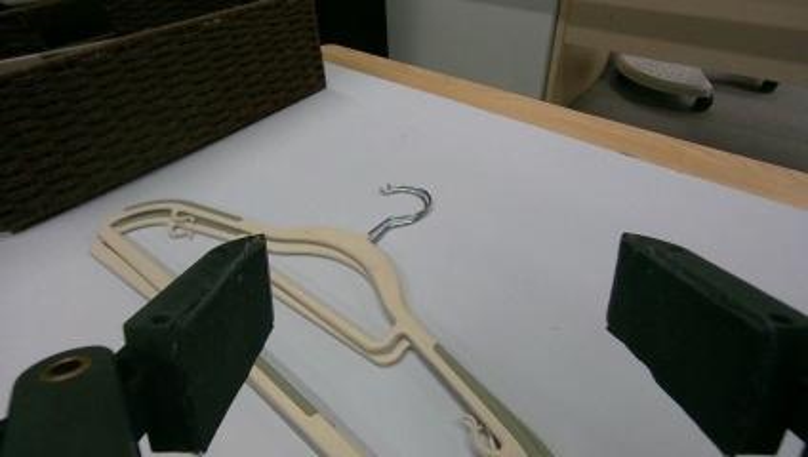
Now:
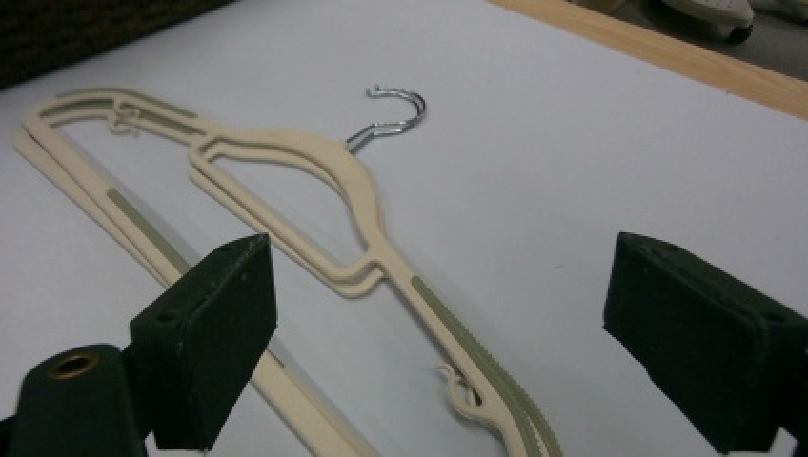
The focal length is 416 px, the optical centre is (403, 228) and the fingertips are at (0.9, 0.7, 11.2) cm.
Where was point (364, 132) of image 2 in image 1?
[382, 225]
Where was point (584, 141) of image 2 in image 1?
[566, 222]
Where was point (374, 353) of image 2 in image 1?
[407, 411]
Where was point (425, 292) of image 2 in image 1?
[446, 356]
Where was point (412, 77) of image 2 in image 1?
[418, 176]
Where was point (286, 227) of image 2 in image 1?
[325, 309]
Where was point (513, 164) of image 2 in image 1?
[510, 245]
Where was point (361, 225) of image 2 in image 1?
[387, 303]
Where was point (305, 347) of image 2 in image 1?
[350, 410]
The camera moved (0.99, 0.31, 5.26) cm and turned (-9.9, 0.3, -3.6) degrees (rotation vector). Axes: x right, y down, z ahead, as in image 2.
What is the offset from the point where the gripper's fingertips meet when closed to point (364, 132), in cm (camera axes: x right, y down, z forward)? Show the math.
Same point in image 1: (382, 225)
Lens distortion: small
Corrected for the turn = (382, 225) rotated by (9.9, -0.3, 3.6) degrees = (382, 151)
Disparity in y = 151 - 132 = 19 px
Pixels from centre = 151 - 228 = -77 px
Depth = (focal length * move down - pixels from centre * move ahead) / disparity = (416 * 0.31 - (-77) * 5.26) / 19 = (128.96 - (-405.02)) / 19 = 533.98 / 19 = 28.1 cm
Right of the camera = (x - centre x) * depth / focal length = (364 - 403) * 28.1 / 416 = -2.6 cm
Down from the camera = (y - centre y) * depth / focal length = (132 - 228) * 28.1 / 416 = -6.5 cm
From the fingertips = (right, down, depth) - fingertips = (-2.6, -6.5, 28.1) - (0.9, 0.7, 11.2) = (-3.5, -7.2, 16.9) cm
Is that point where the fingertips would close? no
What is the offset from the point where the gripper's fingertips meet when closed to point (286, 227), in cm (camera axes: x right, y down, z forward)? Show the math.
Same point in image 1: (325, 309)
Lens distortion: small
Corrected for the turn = (325, 309) rotated by (9.9, -0.3, 3.6) degrees = (321, 231)
Disparity in x = 321 - 286 = 35 px
Pixels from centre = 321 - 403 = -82 px
Depth = (focal length * move right - pixels from centre * move ahead) / disparity = (416 * 0.99 - (-82) * 5.26) / 35 = (411.84 - (-431.32)) / 35 = 843.16 / 35 = 24.1 cm
Right of the camera = (x - centre x) * depth / focal length = (286 - 403) * 24.1 / 416 = -6.8 cm
Down from the camera = (y - centre y) * depth / focal length = (227 - 228) * 24.1 / 416 = -0.1 cm
From the fingertips = (right, down, depth) - fingertips = (-6.8, -0.1, 24.1) - (0.9, 0.7, 11.2) = (-7.7, -0.8, 12.9) cm
Is that point where the fingertips would close? no
